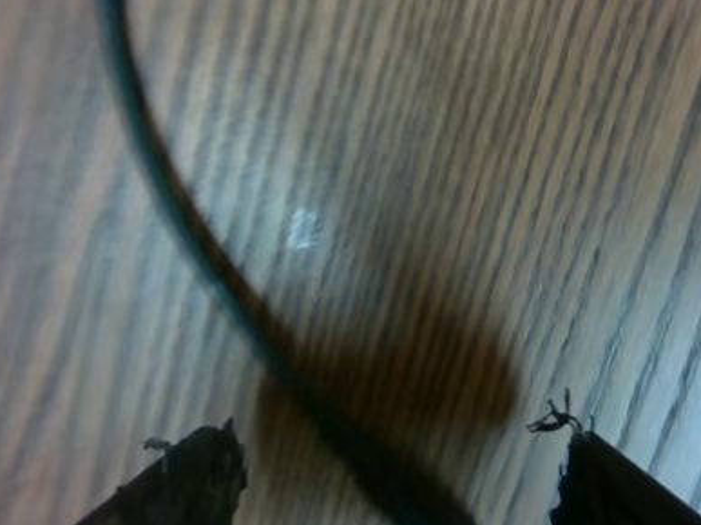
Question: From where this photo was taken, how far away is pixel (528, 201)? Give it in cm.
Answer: 10.2 centimeters

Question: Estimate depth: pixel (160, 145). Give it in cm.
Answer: 10.8 centimeters

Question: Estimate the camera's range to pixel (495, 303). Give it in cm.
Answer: 10.5 centimeters

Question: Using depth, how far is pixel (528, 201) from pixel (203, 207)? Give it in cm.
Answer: 5.8 centimeters

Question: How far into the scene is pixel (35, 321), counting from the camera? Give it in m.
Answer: 0.117 meters

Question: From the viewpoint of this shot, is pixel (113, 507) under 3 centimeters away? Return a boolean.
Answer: false

